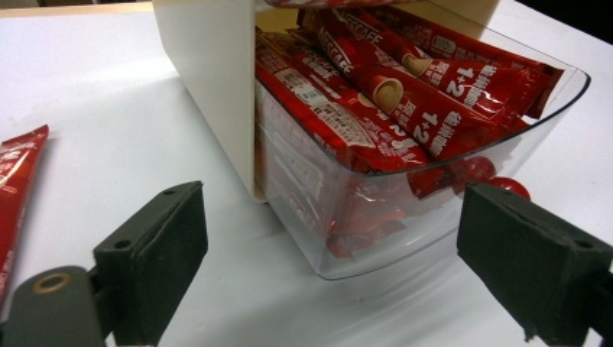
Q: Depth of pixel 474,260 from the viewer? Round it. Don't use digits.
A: nine centimetres
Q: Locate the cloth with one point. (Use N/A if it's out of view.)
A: N/A
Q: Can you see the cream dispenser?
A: yes
